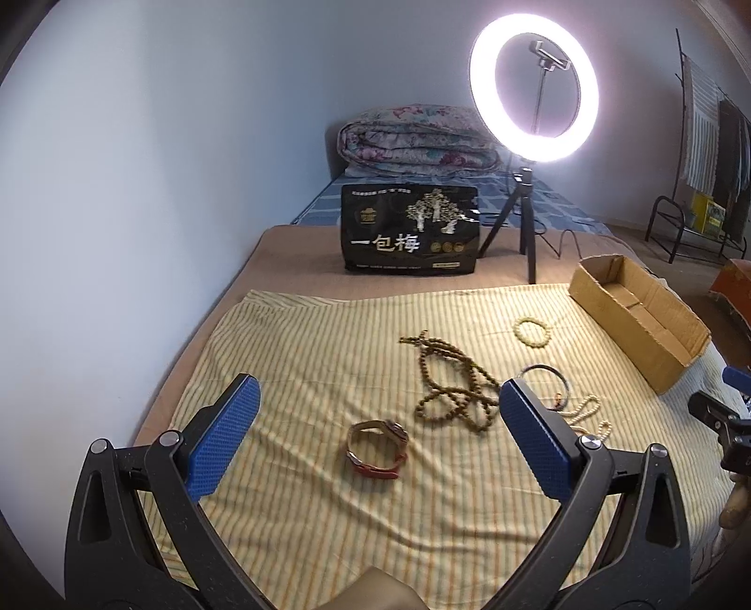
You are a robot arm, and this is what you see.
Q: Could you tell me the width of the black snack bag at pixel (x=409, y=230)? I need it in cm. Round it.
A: Approximately 16 centimetres.
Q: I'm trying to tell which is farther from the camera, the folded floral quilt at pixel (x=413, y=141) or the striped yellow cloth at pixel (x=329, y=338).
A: The folded floral quilt, it's more distant.
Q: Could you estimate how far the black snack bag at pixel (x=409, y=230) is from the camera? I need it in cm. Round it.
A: The black snack bag at pixel (x=409, y=230) sits about 47 centimetres away.
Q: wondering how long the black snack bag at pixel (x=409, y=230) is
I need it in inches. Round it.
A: I make the black snack bag at pixel (x=409, y=230) about 9 inches.
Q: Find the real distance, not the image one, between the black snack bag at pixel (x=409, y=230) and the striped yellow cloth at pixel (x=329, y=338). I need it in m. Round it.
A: Somewhere around 0.22 metres.
